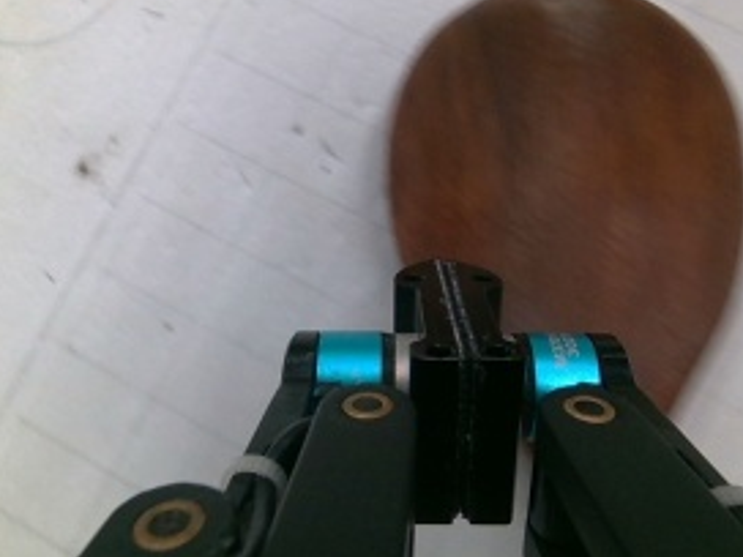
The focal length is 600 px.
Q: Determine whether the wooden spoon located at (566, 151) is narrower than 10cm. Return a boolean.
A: True
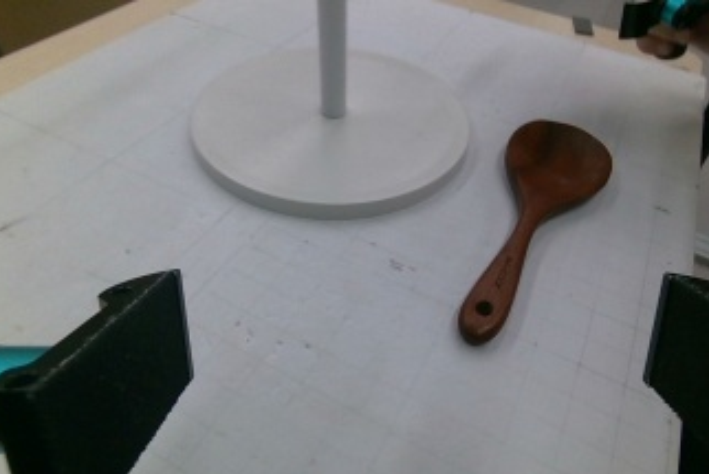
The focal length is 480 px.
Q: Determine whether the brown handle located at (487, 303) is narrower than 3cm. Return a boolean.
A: True
